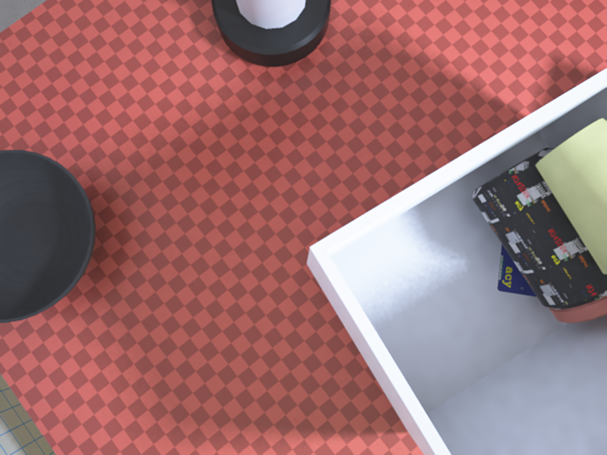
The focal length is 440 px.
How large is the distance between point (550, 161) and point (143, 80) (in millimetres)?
417

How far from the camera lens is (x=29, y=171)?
454 mm

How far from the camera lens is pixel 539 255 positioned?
0.394 meters

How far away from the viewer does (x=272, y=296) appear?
46.1 centimetres

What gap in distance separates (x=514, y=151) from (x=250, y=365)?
36.5 centimetres

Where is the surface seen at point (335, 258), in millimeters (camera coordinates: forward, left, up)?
(463, -34, -33)

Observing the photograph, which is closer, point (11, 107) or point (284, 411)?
point (284, 411)

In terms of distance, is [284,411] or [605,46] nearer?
[284,411]

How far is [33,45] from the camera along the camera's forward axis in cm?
49.6

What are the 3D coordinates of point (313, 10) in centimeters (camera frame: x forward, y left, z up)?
(46.4, -1.1, 23.0)

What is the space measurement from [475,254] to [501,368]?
118 millimetres

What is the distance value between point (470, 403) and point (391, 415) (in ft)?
0.262

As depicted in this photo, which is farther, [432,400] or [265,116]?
[265,116]

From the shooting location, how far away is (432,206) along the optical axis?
0.470m

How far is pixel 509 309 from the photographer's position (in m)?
0.457

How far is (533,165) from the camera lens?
38.6cm

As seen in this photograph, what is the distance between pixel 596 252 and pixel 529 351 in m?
0.148

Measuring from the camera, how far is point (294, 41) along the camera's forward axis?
46.0 cm

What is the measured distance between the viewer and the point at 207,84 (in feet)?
1.609

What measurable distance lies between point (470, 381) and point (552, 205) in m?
0.194

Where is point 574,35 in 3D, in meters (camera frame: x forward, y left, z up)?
(0.498, -0.309, 0.219)
